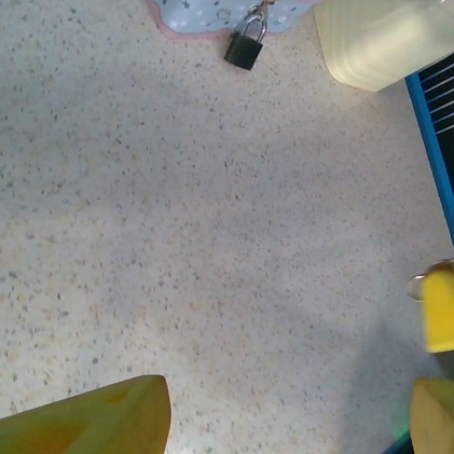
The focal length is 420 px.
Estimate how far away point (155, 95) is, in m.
0.349
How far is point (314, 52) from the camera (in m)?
0.512
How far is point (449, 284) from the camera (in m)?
0.192
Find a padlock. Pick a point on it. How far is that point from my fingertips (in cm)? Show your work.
Where the fingertips would meet: at (288, 399), depth ~ 9.3 cm
Padlock: at (243, 51), depth ~ 40.3 cm
Forward = object depth - fingertip depth = 40.3 - 9.3 = 31.0 cm
Right of the fingertips ~ -3.9 cm
Down from the fingertips ~ -22.2 cm
Straight-line distance = sqrt(forward**2 + right**2 + down**2) = sqrt(31.0**2 + (-3.9)**2 + (-22.2)**2) = 38.3 cm
